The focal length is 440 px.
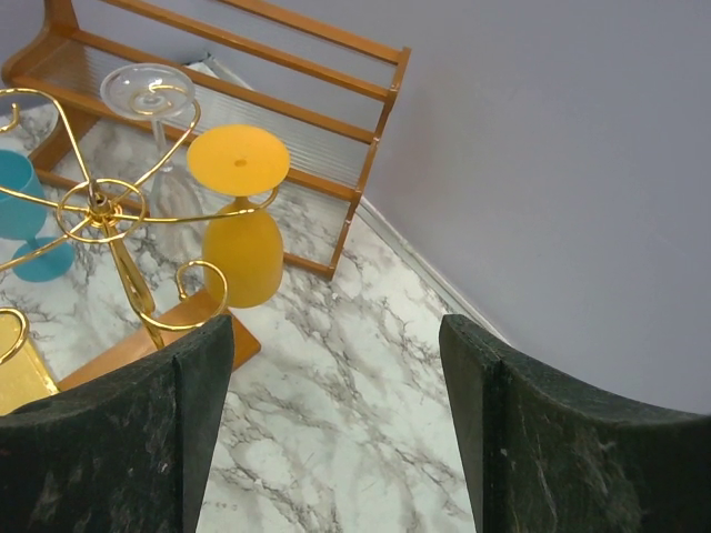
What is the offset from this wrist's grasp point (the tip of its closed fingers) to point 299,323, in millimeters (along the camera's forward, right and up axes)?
(499, -79, -63)

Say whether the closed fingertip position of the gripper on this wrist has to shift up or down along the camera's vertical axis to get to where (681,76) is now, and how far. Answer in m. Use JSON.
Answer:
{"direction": "up", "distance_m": 0.195}

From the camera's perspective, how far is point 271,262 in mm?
420

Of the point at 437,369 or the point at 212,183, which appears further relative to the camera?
the point at 437,369

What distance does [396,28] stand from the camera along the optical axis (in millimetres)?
590

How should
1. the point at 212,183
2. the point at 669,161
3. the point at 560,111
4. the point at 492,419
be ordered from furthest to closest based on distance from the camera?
the point at 560,111
the point at 669,161
the point at 212,183
the point at 492,419

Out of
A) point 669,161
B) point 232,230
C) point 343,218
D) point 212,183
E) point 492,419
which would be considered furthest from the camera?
point 343,218

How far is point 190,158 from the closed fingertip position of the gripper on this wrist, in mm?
230

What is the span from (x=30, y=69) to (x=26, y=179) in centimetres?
18.1

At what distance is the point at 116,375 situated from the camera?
93 millimetres

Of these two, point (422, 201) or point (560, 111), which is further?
point (422, 201)

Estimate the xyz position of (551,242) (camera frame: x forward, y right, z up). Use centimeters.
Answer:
(58.0, 25.8, 3.5)

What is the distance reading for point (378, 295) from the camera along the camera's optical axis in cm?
70.6

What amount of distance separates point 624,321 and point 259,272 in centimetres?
46.5

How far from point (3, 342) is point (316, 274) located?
1.350 ft

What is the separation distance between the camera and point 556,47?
460 mm

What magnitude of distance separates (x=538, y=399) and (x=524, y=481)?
17 millimetres

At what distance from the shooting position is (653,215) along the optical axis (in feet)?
1.548

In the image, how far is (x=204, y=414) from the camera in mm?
119

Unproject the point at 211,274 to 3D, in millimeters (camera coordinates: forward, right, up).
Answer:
(412, -138, -6)

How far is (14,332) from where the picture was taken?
536 millimetres

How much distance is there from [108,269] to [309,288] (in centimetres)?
29.1

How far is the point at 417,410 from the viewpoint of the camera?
620mm

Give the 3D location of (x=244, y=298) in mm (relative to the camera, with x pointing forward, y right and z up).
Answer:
(431, -111, -29)

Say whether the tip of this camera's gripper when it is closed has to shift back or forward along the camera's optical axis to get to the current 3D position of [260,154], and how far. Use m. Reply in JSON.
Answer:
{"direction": "forward", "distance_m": 0.187}

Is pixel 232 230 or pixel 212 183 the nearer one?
pixel 212 183

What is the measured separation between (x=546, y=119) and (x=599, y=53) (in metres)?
0.086
